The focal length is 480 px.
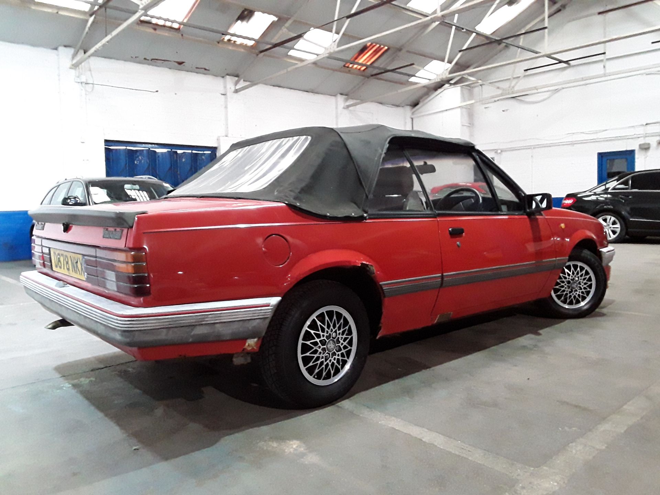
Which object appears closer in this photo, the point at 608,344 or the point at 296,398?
the point at 296,398

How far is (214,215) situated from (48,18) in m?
9.54

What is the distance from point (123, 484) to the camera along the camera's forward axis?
70.2 inches

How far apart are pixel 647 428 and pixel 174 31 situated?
437 inches

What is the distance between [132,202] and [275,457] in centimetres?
172

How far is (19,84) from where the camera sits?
31.1ft

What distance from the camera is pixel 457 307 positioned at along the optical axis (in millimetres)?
3053

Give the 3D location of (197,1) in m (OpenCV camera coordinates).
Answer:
(-2.68, -4.97, 9.59)

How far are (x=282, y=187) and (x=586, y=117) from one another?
1471 cm

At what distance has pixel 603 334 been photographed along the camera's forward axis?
12.0ft

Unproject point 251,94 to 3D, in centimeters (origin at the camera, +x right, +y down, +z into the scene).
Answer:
(-215, -419, 1299)

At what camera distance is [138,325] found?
191 centimetres

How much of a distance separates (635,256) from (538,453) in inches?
296

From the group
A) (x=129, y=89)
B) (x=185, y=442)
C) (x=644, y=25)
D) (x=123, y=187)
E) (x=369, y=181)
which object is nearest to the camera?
(x=185, y=442)

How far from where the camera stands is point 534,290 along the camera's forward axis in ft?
11.9

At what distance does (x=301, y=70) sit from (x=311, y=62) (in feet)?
8.38

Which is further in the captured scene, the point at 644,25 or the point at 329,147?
the point at 644,25

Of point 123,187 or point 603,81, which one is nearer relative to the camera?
point 123,187

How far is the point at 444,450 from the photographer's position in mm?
1990

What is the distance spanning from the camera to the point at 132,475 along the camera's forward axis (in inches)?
72.6

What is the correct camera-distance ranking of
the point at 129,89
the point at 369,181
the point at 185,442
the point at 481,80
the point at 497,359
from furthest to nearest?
the point at 481,80 > the point at 129,89 > the point at 497,359 > the point at 369,181 > the point at 185,442

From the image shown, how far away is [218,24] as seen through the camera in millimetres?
10375

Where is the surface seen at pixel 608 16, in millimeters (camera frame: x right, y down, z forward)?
(7903, -6548, 13477)
